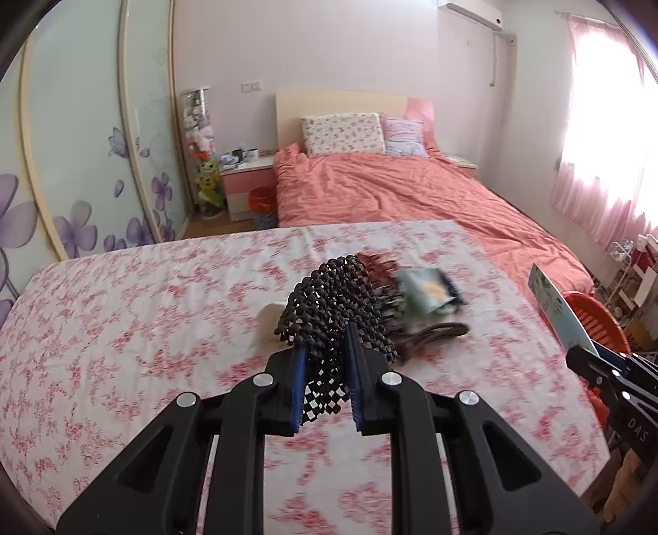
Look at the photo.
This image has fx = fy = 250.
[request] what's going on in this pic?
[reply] Black gripper jaws hold a dark, beaded-looking item over a surface with a red and white floral cover, in a bedroom with a bed behind.
[request] Estimate the distance between the camera and the point near <428, 292>. Reply in plain English.
[reply] Roughly 27 cm.
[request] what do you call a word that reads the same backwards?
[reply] a palindrome
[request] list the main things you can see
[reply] gripper, dark beaded-looking item, floral cover, bed, pillows, nightstand, wardrobe doors, curtain, air conditioner
